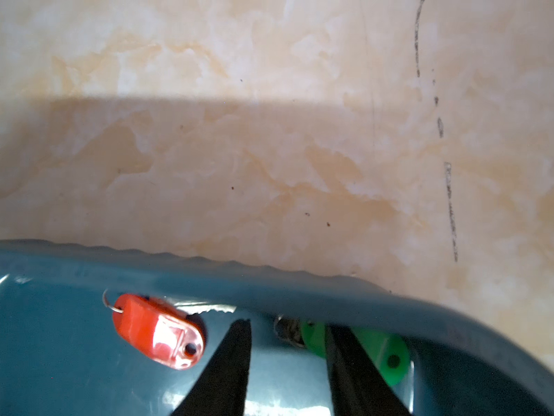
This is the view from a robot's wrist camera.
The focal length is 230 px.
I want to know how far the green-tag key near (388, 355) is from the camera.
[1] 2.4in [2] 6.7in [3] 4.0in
[3]
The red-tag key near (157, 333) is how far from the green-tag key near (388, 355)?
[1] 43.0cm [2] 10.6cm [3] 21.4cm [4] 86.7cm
[2]
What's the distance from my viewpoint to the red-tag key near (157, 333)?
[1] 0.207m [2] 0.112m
[2]
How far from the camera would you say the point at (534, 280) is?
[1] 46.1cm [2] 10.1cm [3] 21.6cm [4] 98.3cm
[2]
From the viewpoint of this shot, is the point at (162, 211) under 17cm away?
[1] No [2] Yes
[2]
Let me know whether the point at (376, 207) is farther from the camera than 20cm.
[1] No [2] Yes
[1]
